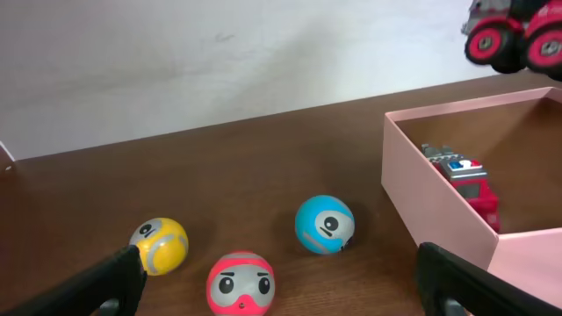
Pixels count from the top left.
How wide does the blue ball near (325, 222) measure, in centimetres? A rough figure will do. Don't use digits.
Six centimetres.
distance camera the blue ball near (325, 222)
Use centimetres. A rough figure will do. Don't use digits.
Twenty-six centimetres.
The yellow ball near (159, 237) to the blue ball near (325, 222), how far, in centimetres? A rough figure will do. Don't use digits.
Sixteen centimetres.
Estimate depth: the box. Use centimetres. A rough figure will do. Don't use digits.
Thirty-three centimetres.
